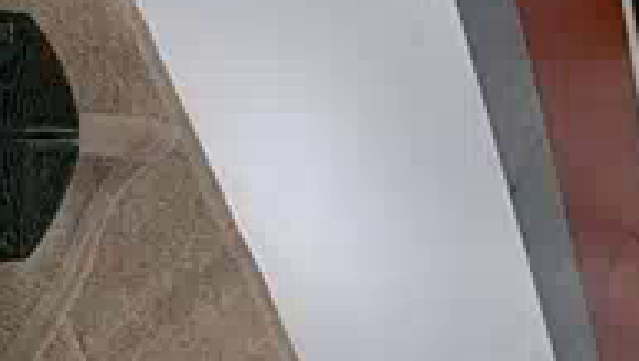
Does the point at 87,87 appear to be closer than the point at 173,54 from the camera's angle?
Yes

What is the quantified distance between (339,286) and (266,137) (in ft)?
0.32

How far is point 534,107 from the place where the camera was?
7.586 feet

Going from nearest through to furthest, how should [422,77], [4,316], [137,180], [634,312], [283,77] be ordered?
[4,316] → [137,180] → [283,77] → [422,77] → [634,312]

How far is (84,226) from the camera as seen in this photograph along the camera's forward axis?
249 mm

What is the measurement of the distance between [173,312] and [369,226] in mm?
135

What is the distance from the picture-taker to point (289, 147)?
1.116 feet

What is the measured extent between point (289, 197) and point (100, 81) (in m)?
0.12

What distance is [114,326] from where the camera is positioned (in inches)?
10.64

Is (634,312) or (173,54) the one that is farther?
(634,312)

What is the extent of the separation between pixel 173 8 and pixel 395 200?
17.9 cm

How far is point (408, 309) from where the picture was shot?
427 mm

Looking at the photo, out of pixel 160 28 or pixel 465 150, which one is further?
pixel 465 150

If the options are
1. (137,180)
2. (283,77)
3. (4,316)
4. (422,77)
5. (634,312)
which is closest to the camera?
(4,316)

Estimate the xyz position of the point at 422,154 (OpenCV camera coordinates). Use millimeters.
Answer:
(60, -16, 423)

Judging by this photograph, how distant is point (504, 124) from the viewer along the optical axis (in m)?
2.17

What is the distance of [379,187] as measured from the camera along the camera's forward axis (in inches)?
15.58

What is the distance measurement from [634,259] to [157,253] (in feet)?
10.74

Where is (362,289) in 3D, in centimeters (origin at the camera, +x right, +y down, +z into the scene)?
(2.3, 5.8, 39.3)

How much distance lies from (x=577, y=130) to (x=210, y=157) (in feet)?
8.19

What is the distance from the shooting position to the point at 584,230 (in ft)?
8.95

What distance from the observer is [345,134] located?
0.37m

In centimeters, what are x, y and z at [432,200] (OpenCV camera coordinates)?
(6.8, 1.1, 43.6)
